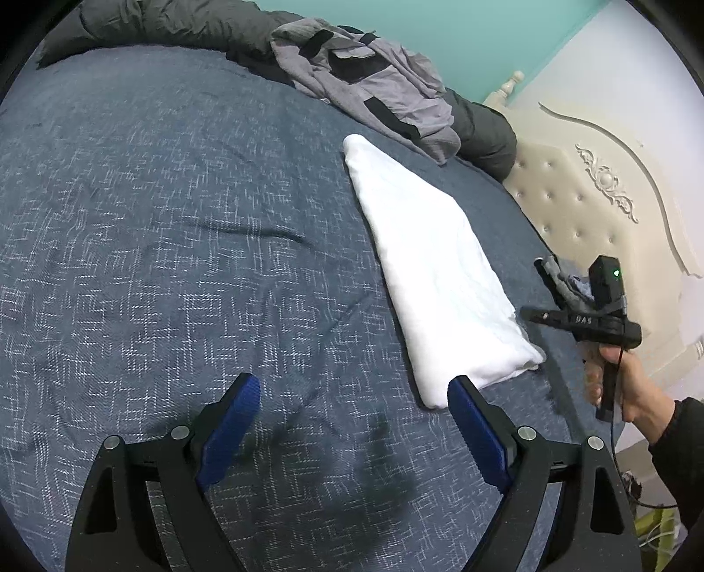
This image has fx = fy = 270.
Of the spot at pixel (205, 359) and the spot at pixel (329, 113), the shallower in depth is the spot at pixel (205, 359).
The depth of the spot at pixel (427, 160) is 59.6 cm.
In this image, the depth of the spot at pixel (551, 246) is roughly 79.7 cm.
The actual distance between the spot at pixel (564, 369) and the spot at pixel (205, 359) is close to 55.4 cm.
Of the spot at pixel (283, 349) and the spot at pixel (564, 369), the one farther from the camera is the spot at pixel (564, 369).
